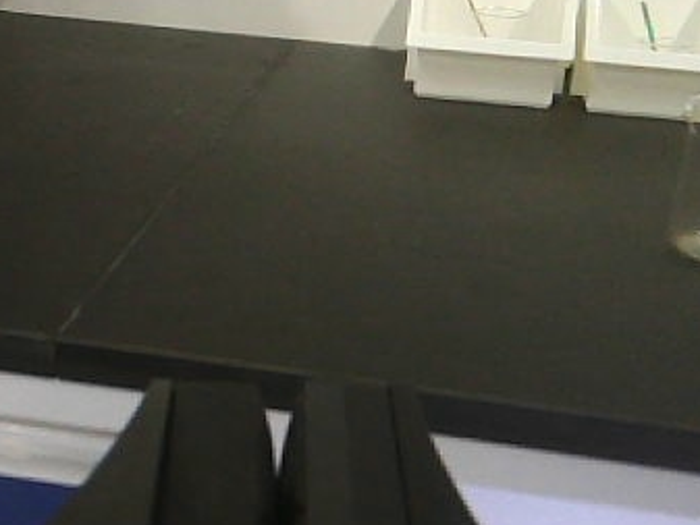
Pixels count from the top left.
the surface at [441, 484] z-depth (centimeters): 10
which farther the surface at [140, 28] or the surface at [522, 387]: surface at [140, 28]
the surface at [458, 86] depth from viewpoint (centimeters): 99
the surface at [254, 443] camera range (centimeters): 11
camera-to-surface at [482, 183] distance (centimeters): 78
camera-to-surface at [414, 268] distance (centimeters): 63
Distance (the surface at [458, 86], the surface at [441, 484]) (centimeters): 92
